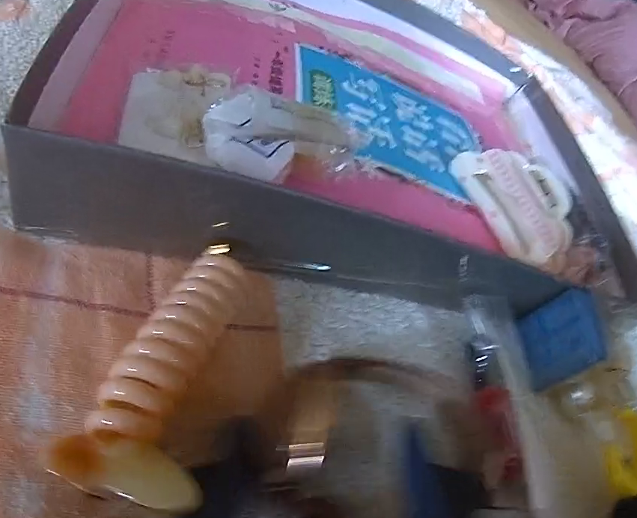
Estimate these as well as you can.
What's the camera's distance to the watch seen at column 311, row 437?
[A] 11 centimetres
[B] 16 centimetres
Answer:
[A]
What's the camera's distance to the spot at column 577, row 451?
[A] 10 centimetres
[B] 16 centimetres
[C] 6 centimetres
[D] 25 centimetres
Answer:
[B]
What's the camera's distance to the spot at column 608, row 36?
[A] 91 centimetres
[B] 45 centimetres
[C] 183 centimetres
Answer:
[A]
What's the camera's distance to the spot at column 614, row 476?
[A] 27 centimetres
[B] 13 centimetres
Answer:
[B]
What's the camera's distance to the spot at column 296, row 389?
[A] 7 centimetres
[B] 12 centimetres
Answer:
[B]
